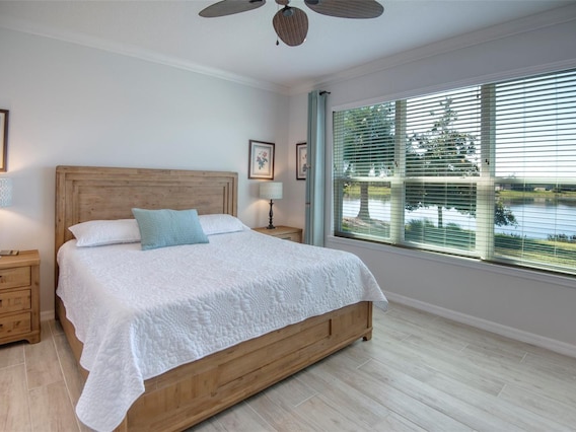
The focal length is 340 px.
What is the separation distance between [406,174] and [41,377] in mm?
3431

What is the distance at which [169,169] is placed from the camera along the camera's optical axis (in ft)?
12.0

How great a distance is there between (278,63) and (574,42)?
8.41 ft

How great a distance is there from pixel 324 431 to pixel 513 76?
9.68ft

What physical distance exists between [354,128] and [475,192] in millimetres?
1559

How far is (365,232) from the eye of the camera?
399 cm

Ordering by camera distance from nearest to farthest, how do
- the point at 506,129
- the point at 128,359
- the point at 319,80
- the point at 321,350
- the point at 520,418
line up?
the point at 128,359, the point at 520,418, the point at 321,350, the point at 506,129, the point at 319,80

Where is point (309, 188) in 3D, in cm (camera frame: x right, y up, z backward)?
(27, 35, -425)

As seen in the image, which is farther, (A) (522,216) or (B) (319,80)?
(B) (319,80)

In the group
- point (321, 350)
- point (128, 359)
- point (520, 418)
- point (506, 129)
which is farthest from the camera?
point (506, 129)

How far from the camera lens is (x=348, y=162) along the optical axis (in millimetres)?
4103

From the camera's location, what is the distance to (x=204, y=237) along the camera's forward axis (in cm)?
314

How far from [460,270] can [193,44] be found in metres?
3.28

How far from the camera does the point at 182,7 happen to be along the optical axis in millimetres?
2546

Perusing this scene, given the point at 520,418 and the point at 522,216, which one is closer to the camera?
the point at 520,418

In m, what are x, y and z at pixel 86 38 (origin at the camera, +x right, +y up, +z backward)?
(-1.81, 1.60, -3.08)

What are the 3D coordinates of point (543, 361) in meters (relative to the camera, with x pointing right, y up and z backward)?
(1.84, -1.05, -2.43)

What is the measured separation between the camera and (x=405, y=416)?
6.06 feet

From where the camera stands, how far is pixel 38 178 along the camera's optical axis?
2.96 metres

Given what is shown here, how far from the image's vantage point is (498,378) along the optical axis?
7.25 ft

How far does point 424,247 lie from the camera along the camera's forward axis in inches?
135

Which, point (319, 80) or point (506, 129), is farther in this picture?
point (319, 80)

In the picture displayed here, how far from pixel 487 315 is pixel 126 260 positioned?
3004mm
